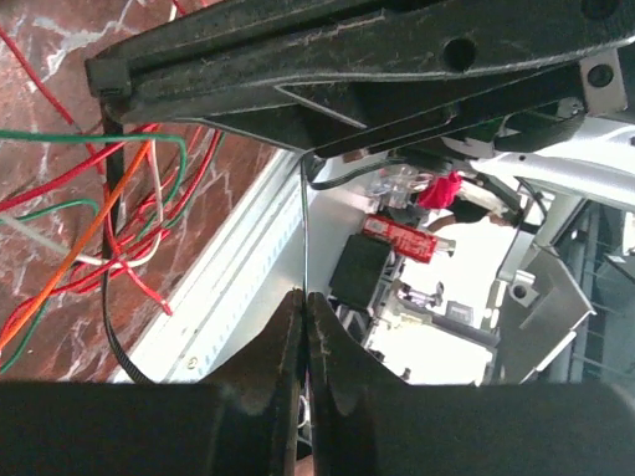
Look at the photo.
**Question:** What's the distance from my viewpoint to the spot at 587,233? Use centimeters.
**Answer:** In this image, the depth of the spot at 587,233 is roughly 439.2 centimeters.

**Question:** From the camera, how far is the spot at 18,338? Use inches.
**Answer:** From the lens, the spot at 18,338 is about 7.4 inches away.

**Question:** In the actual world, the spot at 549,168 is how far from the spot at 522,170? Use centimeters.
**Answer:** Going straight from the spot at 549,168 to the spot at 522,170 covers 2.2 centimeters.

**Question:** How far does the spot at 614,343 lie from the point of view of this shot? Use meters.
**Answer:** The spot at 614,343 is at a depth of 3.780 meters.

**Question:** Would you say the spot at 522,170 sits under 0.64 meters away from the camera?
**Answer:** yes

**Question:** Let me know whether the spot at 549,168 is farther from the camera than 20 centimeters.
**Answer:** yes

